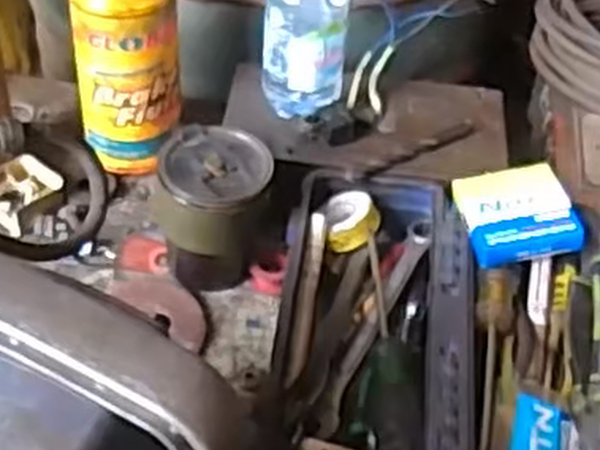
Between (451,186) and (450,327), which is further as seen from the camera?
(451,186)

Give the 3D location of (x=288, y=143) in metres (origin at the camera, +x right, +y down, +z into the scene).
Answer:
(-0.009, -0.067, 0.782)

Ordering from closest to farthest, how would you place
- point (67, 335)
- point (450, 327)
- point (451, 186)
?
point (67, 335) → point (450, 327) → point (451, 186)

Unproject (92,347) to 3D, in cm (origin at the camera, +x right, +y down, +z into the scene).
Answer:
(-7.6, 4.5, 35.9)

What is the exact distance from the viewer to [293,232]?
2.392 feet

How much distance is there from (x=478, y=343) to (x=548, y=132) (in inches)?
13.83

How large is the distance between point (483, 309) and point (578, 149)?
0.27 m

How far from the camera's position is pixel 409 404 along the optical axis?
0.63 meters

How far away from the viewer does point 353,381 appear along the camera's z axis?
67.1cm

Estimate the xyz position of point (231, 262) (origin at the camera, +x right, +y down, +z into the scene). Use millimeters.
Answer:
(-54, 29, 762)

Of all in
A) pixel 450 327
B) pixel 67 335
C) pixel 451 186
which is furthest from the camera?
pixel 451 186

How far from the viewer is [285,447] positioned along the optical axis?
625 millimetres

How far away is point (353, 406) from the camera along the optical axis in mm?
658

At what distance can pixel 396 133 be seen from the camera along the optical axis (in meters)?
0.80

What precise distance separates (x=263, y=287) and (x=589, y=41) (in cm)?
42.0

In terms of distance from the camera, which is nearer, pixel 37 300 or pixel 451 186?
pixel 37 300

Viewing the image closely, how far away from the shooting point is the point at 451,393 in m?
0.63

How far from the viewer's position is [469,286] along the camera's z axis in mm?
701

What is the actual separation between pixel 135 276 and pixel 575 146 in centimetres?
42.4

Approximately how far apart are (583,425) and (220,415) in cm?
35.3

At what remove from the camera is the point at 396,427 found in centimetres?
62.3

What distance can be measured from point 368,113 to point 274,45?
107 millimetres

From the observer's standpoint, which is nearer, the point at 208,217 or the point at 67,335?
the point at 67,335
